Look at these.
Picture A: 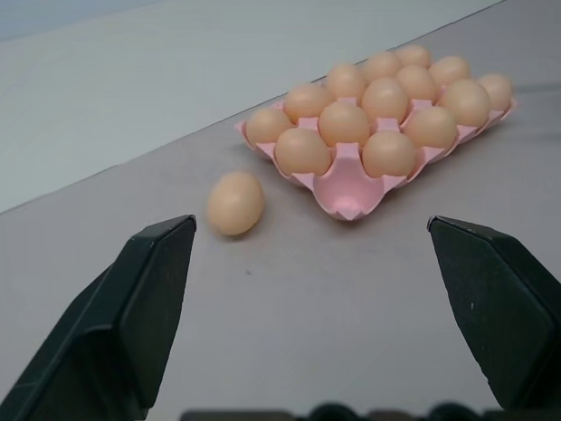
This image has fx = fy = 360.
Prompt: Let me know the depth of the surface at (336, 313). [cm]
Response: 20.8 cm

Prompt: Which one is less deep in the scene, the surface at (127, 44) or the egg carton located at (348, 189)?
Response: the egg carton located at (348, 189)

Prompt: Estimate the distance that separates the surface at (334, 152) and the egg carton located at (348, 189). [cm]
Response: 3.3 cm

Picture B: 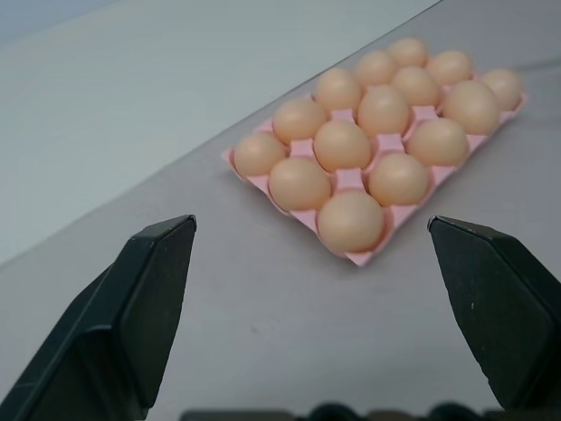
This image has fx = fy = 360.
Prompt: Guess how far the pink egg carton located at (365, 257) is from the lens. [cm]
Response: 21.7 cm

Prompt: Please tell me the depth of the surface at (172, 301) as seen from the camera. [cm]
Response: 8.2 cm

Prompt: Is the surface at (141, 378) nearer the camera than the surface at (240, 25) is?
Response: yes

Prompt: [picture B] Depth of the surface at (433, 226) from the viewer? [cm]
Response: 10.7 cm

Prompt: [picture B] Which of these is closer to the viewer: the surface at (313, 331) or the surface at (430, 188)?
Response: the surface at (313, 331)

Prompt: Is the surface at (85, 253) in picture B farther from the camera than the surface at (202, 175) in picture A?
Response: no

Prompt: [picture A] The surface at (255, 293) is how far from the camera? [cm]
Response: 21.9 cm

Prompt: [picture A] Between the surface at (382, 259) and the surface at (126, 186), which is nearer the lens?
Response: the surface at (382, 259)

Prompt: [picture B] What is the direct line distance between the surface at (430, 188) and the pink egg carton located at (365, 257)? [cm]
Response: 7.0 cm

